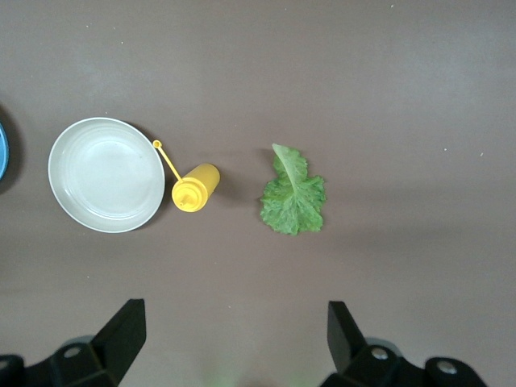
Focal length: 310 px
(1) If a tool sits on the left side of the yellow bottle at (192,189) in the camera's view and pushes it sideways, will the yellow bottle at (192,189) move away from the gripper?
Solution: no
(2) Does nudging the yellow bottle at (192,189) toward the left edge of the picture mean closing in on the leaf sideways?
Solution: no
(3) Someone who gets it wrong says the leaf is on which side of the gripper in the camera view, left or right?
Solution: left
